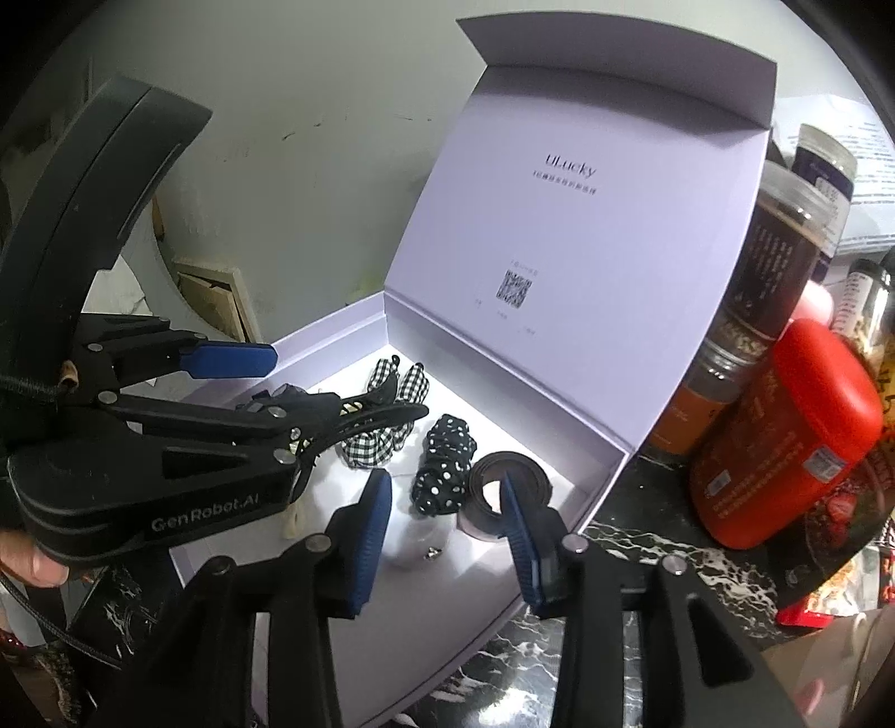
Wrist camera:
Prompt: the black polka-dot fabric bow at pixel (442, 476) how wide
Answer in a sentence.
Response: That'd be about 2.4 cm.

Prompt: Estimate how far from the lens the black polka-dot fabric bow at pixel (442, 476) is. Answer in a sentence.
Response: It's roughly 16.7 cm from the lens.

